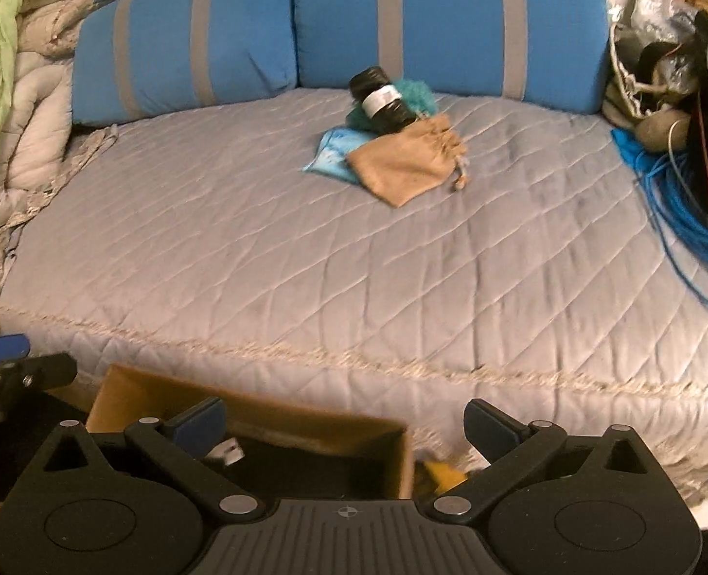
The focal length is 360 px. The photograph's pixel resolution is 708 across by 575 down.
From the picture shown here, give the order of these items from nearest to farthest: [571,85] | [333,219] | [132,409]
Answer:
[132,409]
[333,219]
[571,85]

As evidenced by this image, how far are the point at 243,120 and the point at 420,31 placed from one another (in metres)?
0.337

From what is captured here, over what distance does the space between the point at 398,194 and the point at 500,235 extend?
116mm

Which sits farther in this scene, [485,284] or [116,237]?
[116,237]

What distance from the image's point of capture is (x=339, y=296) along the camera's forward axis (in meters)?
0.301

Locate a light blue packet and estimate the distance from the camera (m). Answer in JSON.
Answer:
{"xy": [329, 155], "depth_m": 0.423}

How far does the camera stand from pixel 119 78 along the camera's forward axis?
57.6cm

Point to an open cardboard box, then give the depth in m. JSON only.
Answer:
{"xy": [254, 414], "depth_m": 0.238}

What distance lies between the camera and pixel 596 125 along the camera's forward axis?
1.550ft

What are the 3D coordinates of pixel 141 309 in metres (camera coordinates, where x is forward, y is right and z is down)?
(0.320, -0.213, 0.019)

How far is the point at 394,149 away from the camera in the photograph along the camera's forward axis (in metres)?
0.376

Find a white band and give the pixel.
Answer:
[381,101]

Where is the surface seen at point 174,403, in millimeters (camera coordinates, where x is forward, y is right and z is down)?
(273, -154, 97)

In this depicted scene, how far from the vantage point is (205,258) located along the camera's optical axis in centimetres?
34.6

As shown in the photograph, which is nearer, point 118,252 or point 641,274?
point 641,274

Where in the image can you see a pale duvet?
(26,135)

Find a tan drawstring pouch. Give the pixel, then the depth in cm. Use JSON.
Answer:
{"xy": [402, 162], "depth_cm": 37.8}

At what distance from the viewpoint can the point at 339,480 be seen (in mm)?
251

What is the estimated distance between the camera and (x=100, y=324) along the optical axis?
1.068ft

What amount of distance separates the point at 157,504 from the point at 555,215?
0.397 meters

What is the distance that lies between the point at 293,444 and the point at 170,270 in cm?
21.5

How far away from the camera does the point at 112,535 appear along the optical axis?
40 millimetres
